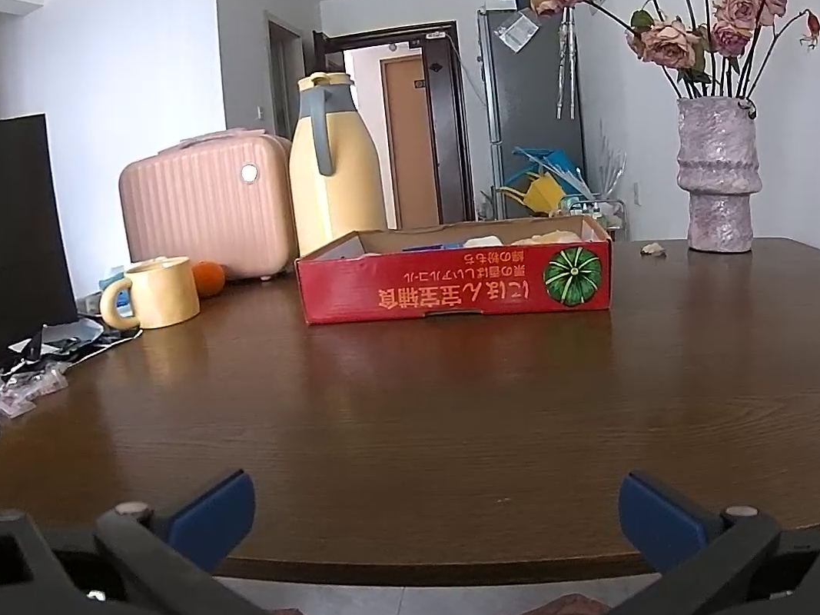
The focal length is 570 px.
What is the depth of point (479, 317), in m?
0.579
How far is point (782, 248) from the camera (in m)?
0.803
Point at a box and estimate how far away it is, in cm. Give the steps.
Location: (453, 277)
Opposite edges: (296, 276), (612, 260)
Span in pixels = √((612 − 296)² + (276 − 260)²) = 316 px
Physical span ≈ 32.5 cm
Depth = focal length × physical span / span in pixels = 570 × 32.5 / 316 = 58.6 cm
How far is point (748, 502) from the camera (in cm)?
24.3
